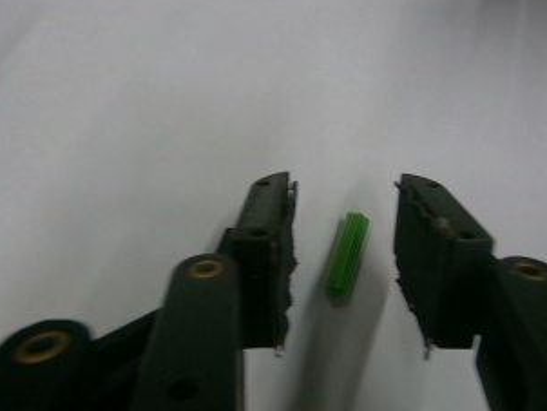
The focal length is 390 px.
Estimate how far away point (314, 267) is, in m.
0.114
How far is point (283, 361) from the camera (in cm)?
10.3
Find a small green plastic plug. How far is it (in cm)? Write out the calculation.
Location: (346, 254)
Endpoints: (333, 301), (358, 214)
Span in pixels = sqrt((358 - 333)^2 + (301 - 214)^2) = 91 px
True span: about 2.6 cm
Depth = focal length * true span / span in pixels = 390 * 2.6 / 91 = 11.1 cm
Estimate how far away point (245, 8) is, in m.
0.153
